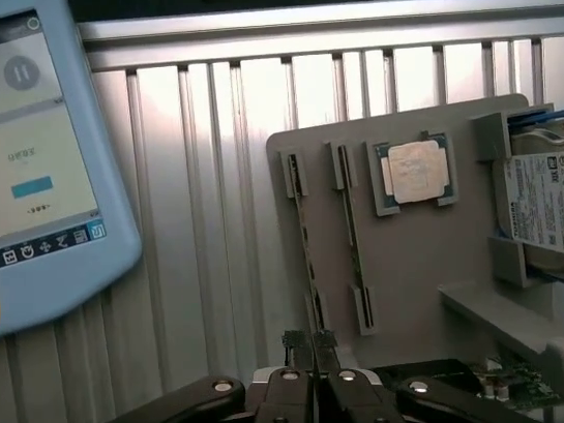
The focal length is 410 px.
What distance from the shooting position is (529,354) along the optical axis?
0.215 metres

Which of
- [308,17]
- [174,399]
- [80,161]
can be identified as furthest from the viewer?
[308,17]

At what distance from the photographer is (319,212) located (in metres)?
0.316

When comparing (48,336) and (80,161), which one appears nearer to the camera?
(80,161)

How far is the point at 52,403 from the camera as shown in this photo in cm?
32.7

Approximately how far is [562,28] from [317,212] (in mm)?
245

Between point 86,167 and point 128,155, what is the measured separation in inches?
1.54

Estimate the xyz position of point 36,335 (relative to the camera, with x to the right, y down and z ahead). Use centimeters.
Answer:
(-19.6, 9.9, 32.2)

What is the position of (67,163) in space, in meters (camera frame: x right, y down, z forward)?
(-0.150, -0.033, 0.283)

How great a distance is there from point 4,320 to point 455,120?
362 millimetres

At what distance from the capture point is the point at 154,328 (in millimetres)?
325

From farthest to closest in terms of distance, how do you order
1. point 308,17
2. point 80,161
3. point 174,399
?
point 308,17 > point 80,161 > point 174,399

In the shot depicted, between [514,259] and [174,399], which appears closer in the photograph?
[174,399]

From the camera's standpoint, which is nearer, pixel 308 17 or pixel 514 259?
pixel 514 259

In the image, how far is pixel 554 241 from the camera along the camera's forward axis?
0.254m

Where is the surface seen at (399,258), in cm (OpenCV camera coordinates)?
(9.3, 3.7, 32.1)

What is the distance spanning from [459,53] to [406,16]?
0.170 feet

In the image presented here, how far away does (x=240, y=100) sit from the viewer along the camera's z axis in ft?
1.051

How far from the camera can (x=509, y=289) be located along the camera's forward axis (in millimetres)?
326

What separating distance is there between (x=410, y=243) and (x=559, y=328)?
120mm

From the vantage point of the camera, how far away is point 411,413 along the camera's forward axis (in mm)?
96

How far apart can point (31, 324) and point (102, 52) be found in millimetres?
207

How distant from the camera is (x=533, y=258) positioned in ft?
0.917
